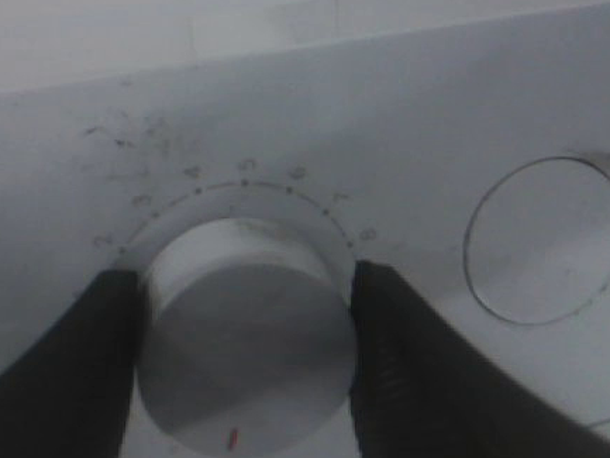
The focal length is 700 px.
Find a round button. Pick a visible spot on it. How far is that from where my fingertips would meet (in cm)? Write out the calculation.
Where the fingertips would meet: pixel (241, 318), depth ≈ 12.0 cm
Round button: pixel (544, 238), depth ≈ 13.9 cm
Forward = object depth - fingertip depth = 13.9 - 12.0 = 1.9 cm
Right of the fingertips ≈ 5.9 cm
Down from the fingertips ≈ -1.1 cm
Straight-line distance = sqrt(forward^2 + right^2 + down^2) = sqrt(1.9^2 + 5.9^2 + (-1.1)^2) = 6.3 cm
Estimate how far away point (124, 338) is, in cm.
10.5
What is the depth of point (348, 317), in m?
0.113
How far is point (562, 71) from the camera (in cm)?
13.2
